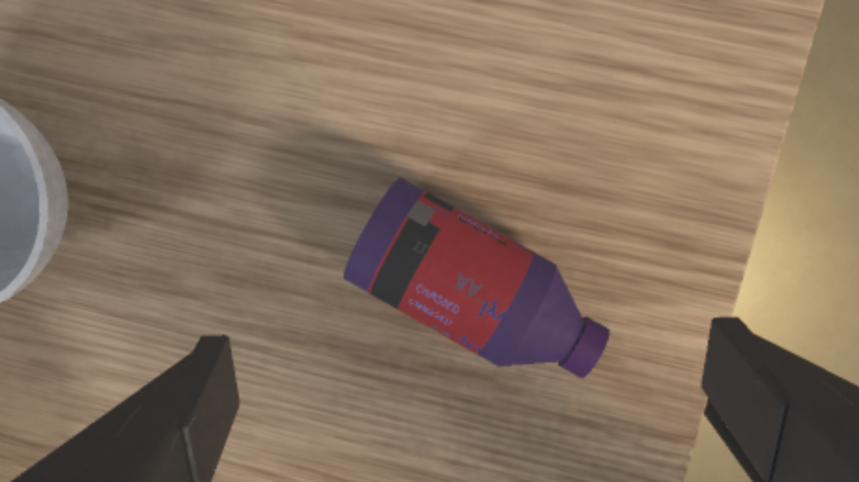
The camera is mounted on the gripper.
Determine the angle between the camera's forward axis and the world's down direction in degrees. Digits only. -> 10
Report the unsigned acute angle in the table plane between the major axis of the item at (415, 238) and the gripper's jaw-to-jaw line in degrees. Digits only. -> 30
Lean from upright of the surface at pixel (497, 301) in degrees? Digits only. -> 81
